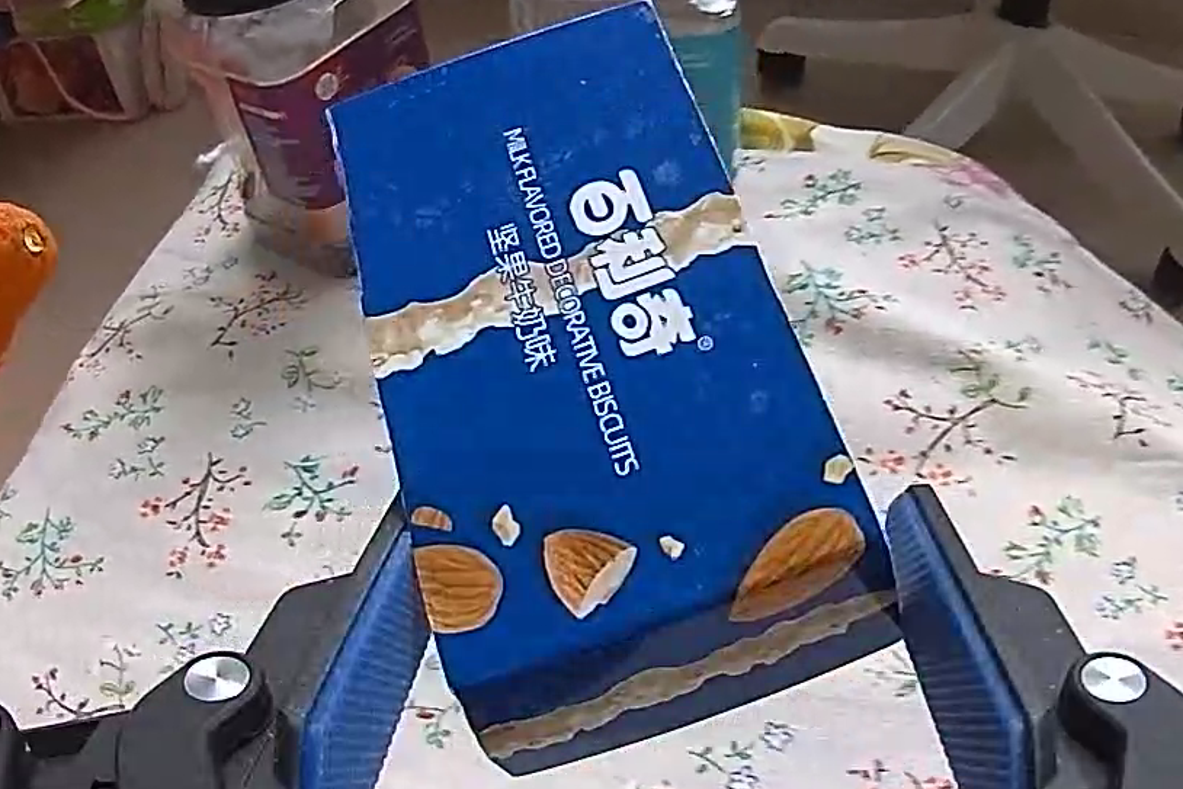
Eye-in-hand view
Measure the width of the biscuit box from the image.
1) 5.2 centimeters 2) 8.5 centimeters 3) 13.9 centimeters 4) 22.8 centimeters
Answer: 1)
